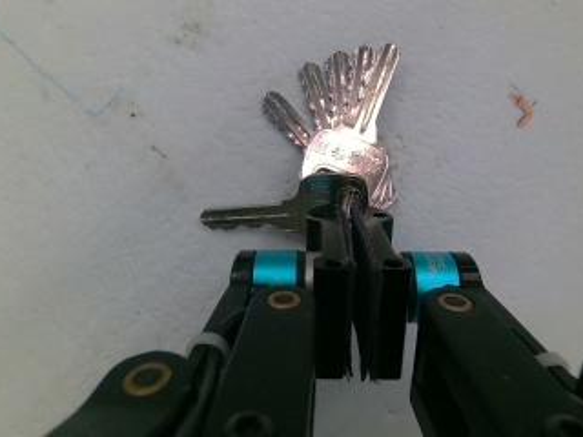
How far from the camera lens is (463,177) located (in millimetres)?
119

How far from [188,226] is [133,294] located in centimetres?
2.7

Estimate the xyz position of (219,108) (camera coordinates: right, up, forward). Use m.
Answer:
(-0.023, 0.035, 0.127)

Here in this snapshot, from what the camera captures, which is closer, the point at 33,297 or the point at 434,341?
the point at 434,341

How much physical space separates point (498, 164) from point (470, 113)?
0.058ft

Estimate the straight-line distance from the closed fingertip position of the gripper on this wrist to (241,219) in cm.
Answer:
3.1

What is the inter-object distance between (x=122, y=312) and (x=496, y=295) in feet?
0.37

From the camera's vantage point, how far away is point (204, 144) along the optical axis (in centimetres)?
12.7

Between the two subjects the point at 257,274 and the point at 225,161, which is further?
the point at 225,161

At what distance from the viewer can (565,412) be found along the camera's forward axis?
0.156 ft

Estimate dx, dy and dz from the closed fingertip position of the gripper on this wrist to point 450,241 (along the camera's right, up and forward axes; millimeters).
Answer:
(34, 1, 4)

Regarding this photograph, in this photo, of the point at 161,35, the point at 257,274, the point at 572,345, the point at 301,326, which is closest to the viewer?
the point at 301,326

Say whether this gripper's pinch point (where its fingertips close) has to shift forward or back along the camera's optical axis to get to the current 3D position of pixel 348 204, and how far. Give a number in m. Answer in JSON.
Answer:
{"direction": "back", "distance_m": 0.017}

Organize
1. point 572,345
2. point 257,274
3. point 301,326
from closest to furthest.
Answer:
point 301,326, point 257,274, point 572,345

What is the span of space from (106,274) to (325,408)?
0.259ft

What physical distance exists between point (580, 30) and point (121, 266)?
16.1 centimetres

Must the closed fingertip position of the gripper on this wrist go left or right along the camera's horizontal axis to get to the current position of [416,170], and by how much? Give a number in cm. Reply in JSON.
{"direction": "right", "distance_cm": 2.4}

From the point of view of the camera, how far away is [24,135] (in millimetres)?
133

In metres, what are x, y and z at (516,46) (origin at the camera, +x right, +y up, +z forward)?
(0.070, 0.054, 0.120)

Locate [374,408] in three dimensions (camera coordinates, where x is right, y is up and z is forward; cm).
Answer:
(2.5, -5.6, 11.6)

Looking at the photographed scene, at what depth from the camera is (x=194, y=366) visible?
0.06 m

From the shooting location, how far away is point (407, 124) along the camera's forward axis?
0.397ft

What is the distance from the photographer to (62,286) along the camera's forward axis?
0.13 m

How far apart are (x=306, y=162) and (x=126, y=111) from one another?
0.06m

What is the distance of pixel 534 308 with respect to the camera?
0.11 m

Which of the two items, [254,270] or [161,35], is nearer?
[254,270]

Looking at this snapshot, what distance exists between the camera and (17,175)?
13.2 cm
